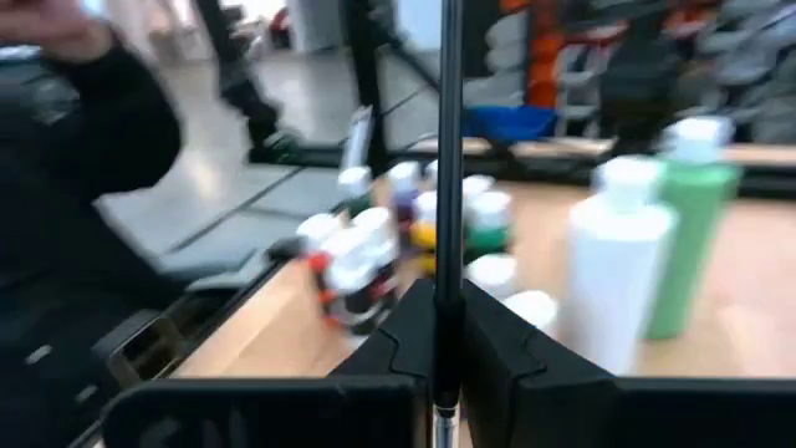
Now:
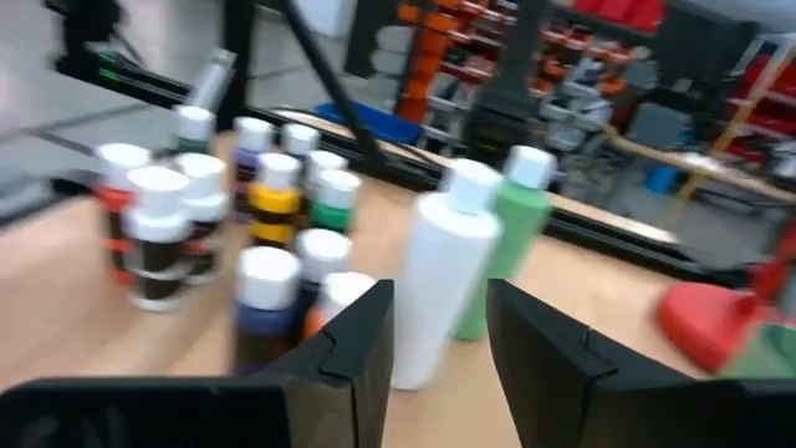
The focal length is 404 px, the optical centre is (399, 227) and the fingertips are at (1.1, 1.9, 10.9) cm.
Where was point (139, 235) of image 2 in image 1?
[339, 287]
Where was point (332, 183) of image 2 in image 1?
[484, 208]
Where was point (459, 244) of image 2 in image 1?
[629, 248]
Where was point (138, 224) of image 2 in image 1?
[337, 278]
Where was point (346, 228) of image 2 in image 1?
[506, 244]
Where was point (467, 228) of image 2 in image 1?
[633, 230]
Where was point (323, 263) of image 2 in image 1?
[495, 289]
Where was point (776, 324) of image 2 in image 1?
out of view
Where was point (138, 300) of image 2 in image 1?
[348, 342]
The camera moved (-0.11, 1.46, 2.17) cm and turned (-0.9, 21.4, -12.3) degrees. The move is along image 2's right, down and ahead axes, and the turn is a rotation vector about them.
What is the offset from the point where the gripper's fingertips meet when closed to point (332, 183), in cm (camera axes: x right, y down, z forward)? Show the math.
Match in image 1: (484, 208)
Lens distortion: small
Without the rotation = (484, 208) rotated by (0.9, -21.4, 12.3) degrees = (335, 204)
Parallax in y = 204 - 183 = 21 px
Pixels from centre = 204 - 227 = -23 px
Depth = (focal length × move down - pixels from centre × move ahead) / parallax = (404 × 1.46 - (-23) × 2.17) / 21 = (589.84 - (-49.91)) / 21 = 639.75 / 21 = 30.5 cm
Right of the camera = (x - centre x) × depth / focal length = (332 - 399) × 30.5 / 404 = -5.1 cm
Down from the camera = (y - centre y) × depth / focal length = (183 - 227) × 30.5 / 404 = -3.3 cm
Offset = (right, down, depth) - fingertips = (-5.1, -3.3, 30.5) - (1.1, 1.9, 10.9) = (-6.2, -5.2, 19.6) cm
Would the fingertips close on that exact spot? no
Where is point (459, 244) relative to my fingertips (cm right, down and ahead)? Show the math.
Match in image 1: (629, 248)
Lens distortion: small
Without the rotation = (629, 248) rotated by (0.9, -21.4, 12.3) degrees = (451, 267)
Parallax in y = 267 - 244 = 23 px
Pixels from centre = 267 - 227 = 40 px
Depth = (focal length × move down - pixels from centre × move ahead) / parallax = (404 × 1.46 - 40 × 2.17) / 23 = (589.84 - 86.8) / 23 = 503.04 / 23 = 21.9 cm
Right of the camera = (x - centre x) × depth / focal length = (459 - 399) × 21.9 / 404 = 3.3 cm
Down from the camera = (y - centre y) × depth / focal length = (244 - 227) × 21.9 / 404 = 0.9 cm
Offset = (right, down, depth) - fingertips = (3.3, 0.9, 21.9) - (1.1, 1.9, 10.9) = (2.2, -1.0, 11.0) cm
Would the fingertips close on that exact spot? no
